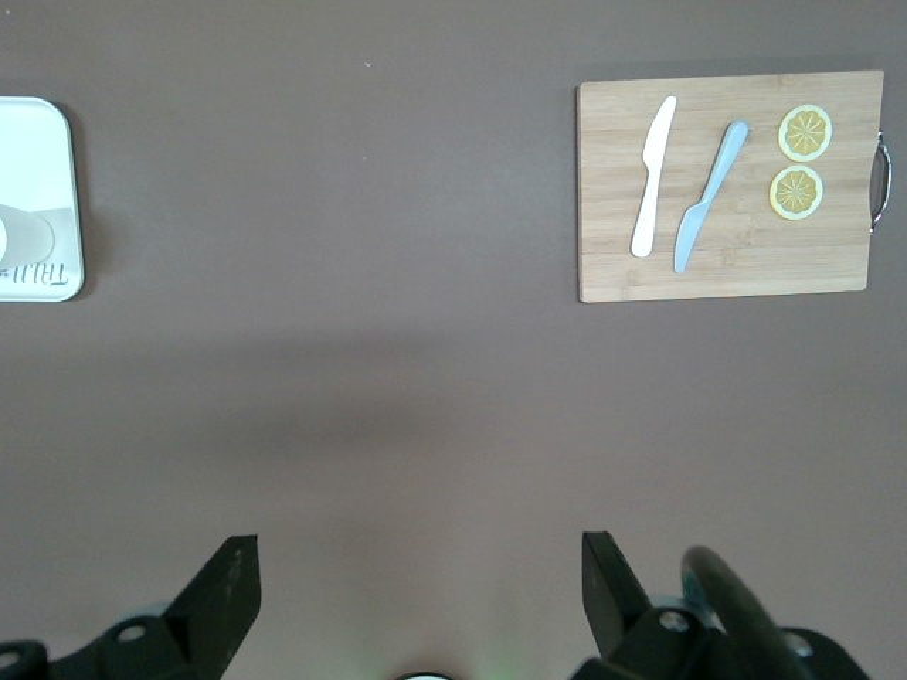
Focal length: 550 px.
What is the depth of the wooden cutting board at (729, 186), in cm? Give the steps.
True size ≈ 32.8 cm
Edge pixels: (580, 192), (869, 181)
Apparent size = √((869 - 580)² + (192 - 181)²) = 289 px
Depth = focal length × true size / apparent size = 550 × 32.8 / 289 = 62.4 cm
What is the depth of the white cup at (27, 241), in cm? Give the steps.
True size ≈ 5.7 cm
Edge pixels: (27, 213), (27, 264)
Apparent size = 264 - 213 = 51 px
Depth = focal length × true size / apparent size = 550 × 5.7 / 51 = 61.5 cm
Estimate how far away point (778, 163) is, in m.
0.607
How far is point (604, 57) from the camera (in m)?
0.597
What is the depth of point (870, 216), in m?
0.627
